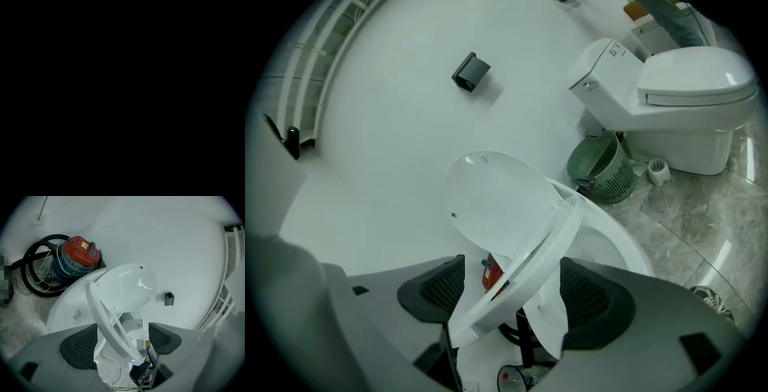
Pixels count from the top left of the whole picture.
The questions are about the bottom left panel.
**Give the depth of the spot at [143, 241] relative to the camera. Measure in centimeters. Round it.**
50 centimeters

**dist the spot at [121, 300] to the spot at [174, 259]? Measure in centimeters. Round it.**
75 centimeters

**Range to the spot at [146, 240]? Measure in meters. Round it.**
0.49 meters

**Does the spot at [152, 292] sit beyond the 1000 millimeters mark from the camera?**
nope

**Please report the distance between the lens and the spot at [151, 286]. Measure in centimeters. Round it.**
43 centimeters

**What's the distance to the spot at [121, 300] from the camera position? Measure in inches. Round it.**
19 inches

